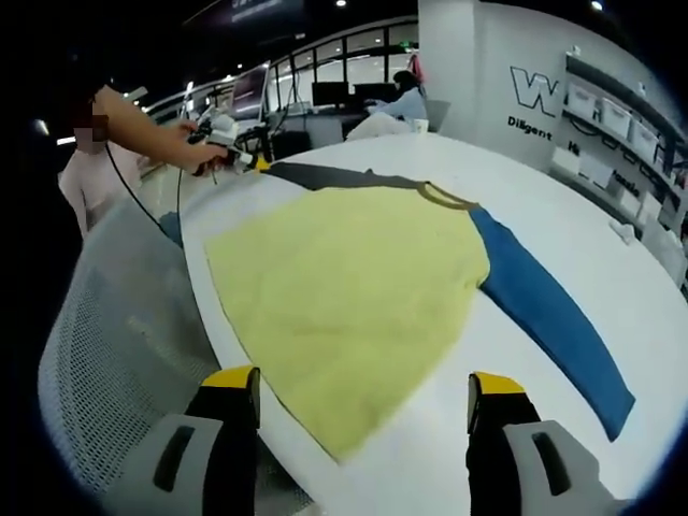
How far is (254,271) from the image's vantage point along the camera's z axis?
10.80 inches

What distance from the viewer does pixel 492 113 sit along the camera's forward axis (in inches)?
68.60

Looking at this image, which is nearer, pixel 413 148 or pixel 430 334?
pixel 430 334

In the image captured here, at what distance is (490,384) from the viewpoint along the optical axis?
79 mm

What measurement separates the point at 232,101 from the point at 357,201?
2.891 feet

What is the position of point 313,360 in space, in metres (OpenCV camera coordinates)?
(-0.038, 0.081, 0.188)

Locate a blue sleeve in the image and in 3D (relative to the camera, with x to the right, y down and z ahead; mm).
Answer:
(548, 317), at (236, 60, 201)

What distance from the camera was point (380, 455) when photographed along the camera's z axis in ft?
0.418

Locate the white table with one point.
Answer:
(602, 269)

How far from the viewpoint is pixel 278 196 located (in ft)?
1.440

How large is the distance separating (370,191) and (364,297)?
9.90 inches

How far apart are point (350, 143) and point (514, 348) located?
2.759 ft

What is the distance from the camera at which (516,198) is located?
44.1 centimetres

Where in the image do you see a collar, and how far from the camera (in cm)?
(441, 196), 40.6 cm

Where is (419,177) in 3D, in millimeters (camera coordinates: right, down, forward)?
(149, -214, 492)

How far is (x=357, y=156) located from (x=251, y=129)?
0.375 meters

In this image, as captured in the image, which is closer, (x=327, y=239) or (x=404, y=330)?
(x=404, y=330)

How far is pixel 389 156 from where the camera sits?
0.628m

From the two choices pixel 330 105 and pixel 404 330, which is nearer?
pixel 404 330

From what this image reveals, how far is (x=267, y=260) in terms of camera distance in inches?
11.36

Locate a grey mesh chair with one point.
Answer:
(118, 333)
